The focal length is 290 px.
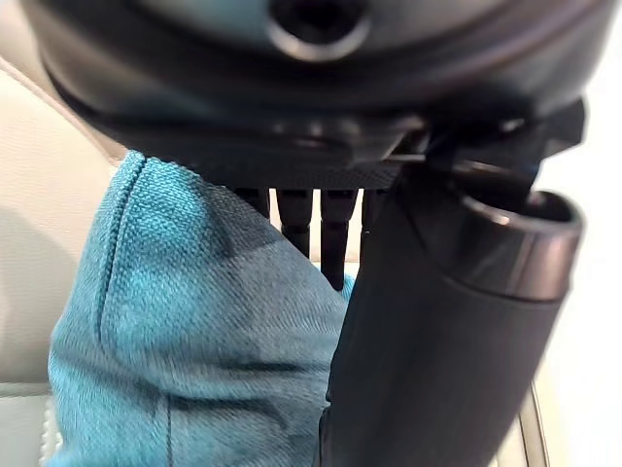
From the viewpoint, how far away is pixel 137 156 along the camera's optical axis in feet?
0.26

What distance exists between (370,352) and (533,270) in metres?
0.03

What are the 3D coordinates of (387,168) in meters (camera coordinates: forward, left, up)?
(0.062, -0.014, 0.017)

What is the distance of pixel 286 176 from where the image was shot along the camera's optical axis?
2.75 inches

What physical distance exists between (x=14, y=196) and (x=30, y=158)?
29 millimetres

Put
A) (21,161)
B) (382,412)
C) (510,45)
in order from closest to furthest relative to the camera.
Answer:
1. (510,45)
2. (382,412)
3. (21,161)

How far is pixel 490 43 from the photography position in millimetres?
38

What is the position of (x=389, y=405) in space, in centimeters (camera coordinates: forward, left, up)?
(6.0, -1.4, -3.2)

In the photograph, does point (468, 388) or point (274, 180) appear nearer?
point (468, 388)

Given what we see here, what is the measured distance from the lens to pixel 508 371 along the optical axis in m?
0.05

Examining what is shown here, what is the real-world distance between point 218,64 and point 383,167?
0.04m

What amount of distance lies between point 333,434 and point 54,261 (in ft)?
0.72

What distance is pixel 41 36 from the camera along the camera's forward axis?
0.132ft

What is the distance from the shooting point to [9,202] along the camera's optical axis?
172mm

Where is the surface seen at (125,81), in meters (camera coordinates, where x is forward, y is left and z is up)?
(0.042, 0.029, 0.025)

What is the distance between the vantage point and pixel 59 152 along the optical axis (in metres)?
0.20

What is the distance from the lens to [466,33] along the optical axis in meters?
0.04

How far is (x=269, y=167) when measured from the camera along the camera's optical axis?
0.06 metres

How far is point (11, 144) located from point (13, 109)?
2.4cm

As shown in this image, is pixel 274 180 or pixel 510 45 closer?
pixel 510 45

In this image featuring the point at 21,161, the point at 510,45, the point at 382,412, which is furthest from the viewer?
the point at 21,161

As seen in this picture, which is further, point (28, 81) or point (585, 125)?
point (28, 81)

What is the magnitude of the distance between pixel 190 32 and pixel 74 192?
0.780ft
